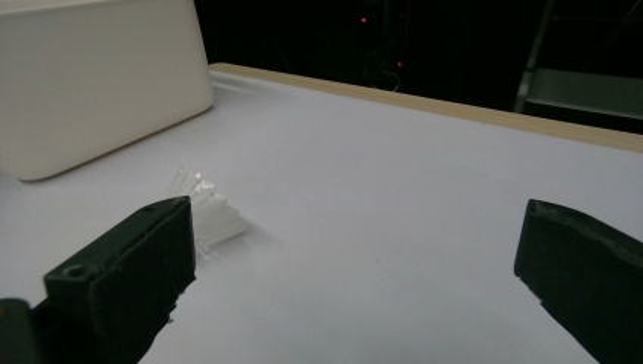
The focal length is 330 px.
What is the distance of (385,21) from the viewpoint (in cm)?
122.6

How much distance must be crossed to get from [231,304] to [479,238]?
16.4cm

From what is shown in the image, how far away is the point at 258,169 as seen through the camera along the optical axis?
12.43 inches

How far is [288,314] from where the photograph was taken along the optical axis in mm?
187

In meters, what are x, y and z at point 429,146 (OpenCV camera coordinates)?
(0.105, -0.034, 0.319)

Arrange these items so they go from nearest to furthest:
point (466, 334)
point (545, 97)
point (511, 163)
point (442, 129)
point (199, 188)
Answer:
1. point (466, 334)
2. point (199, 188)
3. point (511, 163)
4. point (442, 129)
5. point (545, 97)

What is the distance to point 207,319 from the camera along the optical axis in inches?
7.48

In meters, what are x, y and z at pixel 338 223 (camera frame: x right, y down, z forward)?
(0.013, 0.031, 0.244)

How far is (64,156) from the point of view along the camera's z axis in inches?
12.84

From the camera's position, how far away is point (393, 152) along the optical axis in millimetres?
317

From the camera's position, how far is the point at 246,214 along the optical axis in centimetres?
26.3

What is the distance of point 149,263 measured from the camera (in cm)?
7.1

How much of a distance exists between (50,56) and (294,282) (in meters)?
0.298

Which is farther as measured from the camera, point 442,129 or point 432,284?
point 442,129

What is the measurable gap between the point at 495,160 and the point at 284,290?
0.698 feet

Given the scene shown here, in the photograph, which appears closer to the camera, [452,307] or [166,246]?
[166,246]

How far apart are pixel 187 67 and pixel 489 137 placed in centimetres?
34.9
